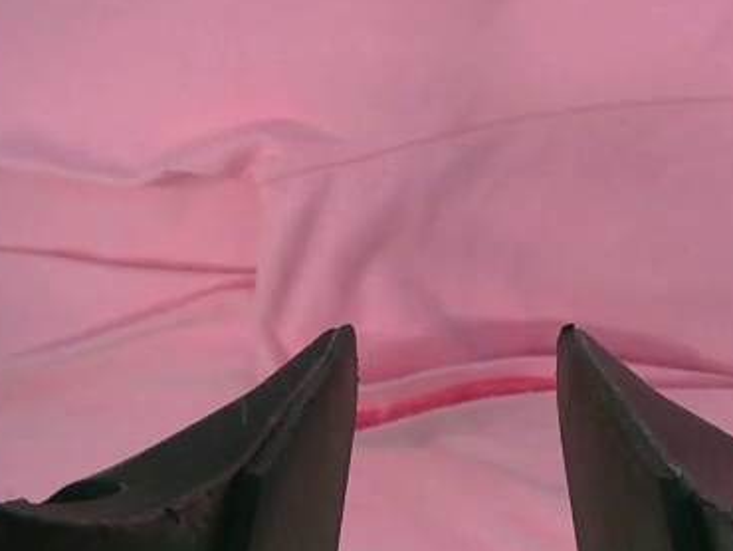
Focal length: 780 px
Straight-line distance, gripper fingertips to the pink cloth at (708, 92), in centimeters?
My estimate: 11.7cm.

